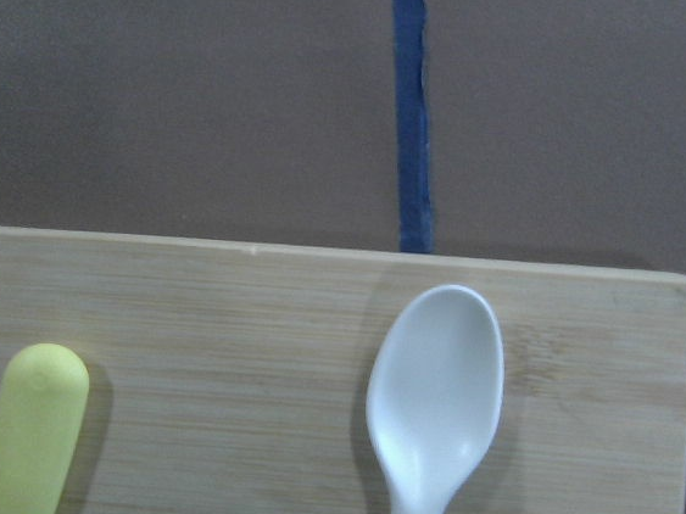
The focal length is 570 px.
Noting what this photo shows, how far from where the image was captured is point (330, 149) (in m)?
0.167

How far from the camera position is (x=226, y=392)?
0.155 metres

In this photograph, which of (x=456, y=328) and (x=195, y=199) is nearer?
(x=456, y=328)

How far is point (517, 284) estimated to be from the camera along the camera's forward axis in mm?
150

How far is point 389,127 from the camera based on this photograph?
0.544 feet

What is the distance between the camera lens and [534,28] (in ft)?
0.534

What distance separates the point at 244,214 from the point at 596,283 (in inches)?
3.94

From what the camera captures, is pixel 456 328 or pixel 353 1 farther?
pixel 353 1

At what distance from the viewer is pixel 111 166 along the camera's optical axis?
17.1cm

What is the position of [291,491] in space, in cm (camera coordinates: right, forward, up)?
(-1.4, 15.4, -6.4)

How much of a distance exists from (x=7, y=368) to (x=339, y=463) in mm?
91

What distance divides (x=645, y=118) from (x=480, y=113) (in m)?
0.047

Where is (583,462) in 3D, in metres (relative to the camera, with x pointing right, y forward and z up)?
(0.064, 0.150, -0.055)

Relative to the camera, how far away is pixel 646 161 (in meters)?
0.162

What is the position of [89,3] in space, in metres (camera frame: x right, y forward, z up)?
(-0.076, 0.170, 0.076)

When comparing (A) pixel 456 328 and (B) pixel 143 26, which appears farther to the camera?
(B) pixel 143 26

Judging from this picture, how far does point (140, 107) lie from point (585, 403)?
0.151 m

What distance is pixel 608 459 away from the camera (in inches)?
5.89

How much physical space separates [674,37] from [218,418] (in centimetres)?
16.8

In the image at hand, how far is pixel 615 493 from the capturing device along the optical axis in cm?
15.0

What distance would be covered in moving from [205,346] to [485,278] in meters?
0.078
